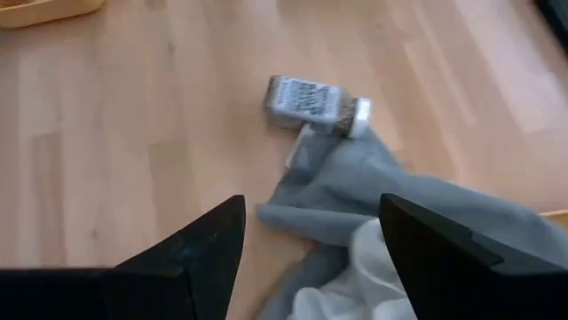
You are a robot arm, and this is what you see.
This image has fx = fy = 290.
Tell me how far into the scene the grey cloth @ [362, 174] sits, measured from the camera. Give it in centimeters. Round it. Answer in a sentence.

Measured from the camera, the grey cloth @ [362, 174] is 24 cm away.

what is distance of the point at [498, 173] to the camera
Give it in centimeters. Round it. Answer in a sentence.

The distance between the lens and the point at [498, 173] is 32 cm.

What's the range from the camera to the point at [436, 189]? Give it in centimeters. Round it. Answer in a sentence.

The point at [436, 189] is at a depth of 22 cm.

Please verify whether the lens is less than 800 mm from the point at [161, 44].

Yes.

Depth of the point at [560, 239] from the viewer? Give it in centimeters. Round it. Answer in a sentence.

Along the camera's viewing axis, the point at [560, 239] is 17 cm out.

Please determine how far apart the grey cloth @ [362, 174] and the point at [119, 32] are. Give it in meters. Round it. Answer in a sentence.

The actual distance between the grey cloth @ [362, 174] and the point at [119, 32] is close to 0.35 m.

